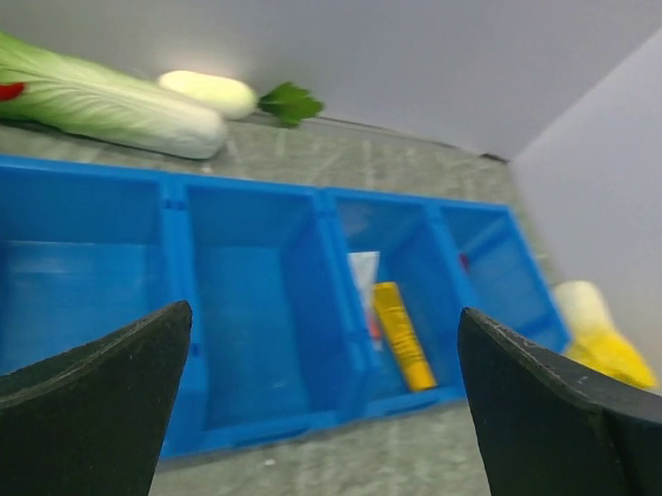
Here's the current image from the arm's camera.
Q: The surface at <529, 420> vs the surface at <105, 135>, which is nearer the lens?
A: surface at <529, 420>
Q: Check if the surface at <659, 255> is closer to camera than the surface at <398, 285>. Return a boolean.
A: False
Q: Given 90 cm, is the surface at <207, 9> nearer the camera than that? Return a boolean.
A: True
